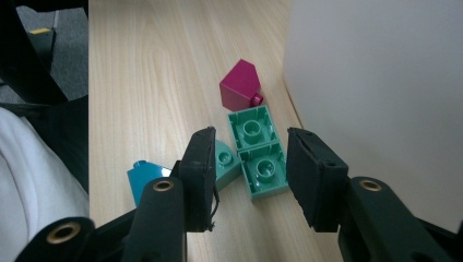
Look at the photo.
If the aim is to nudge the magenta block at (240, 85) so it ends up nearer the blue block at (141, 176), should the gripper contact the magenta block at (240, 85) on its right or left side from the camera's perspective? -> right
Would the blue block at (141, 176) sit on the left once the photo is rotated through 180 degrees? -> no
